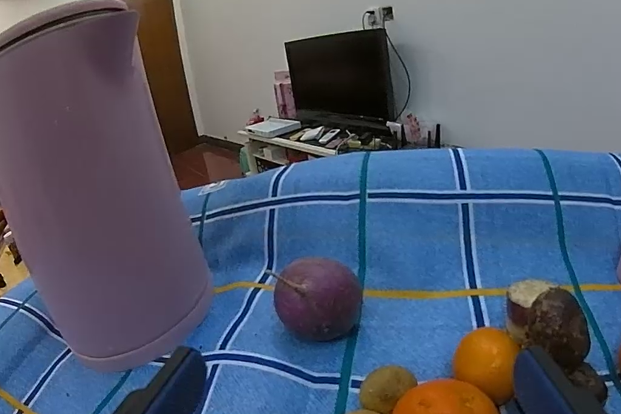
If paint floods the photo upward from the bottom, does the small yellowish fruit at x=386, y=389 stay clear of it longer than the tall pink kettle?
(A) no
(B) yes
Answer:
A
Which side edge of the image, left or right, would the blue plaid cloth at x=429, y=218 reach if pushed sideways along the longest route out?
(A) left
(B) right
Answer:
A
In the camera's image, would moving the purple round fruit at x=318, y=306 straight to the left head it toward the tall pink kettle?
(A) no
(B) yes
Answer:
B
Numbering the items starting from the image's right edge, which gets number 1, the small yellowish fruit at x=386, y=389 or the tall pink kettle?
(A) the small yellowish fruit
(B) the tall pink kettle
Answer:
A
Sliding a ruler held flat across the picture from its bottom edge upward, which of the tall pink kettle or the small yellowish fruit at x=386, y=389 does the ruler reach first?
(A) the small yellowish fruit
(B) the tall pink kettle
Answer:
A
